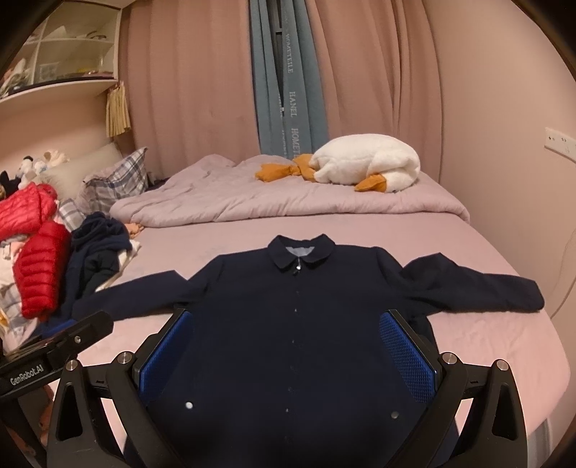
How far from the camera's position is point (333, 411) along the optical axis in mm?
245

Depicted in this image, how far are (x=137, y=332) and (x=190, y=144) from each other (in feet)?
4.52

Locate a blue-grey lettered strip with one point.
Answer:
[288,90]

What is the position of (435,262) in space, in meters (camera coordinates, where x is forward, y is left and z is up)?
(0.387, -0.306, -0.030)

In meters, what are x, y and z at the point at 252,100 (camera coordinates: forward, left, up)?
(1.179, 0.225, 0.946)

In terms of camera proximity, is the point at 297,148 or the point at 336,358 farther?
the point at 297,148

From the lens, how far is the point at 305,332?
37.8 cm

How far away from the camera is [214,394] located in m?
0.28

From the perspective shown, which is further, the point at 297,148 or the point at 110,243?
the point at 297,148

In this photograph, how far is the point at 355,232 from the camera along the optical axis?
67.1 centimetres

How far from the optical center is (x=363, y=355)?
12.50 inches

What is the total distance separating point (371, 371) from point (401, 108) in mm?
1504

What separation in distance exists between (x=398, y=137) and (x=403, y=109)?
0.20 m

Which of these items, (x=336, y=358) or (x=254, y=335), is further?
(x=254, y=335)

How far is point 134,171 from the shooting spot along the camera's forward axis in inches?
42.74

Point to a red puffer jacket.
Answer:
(40, 266)

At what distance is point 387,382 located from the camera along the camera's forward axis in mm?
266

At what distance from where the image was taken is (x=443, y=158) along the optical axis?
3.952ft

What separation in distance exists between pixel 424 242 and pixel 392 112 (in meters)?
1.06
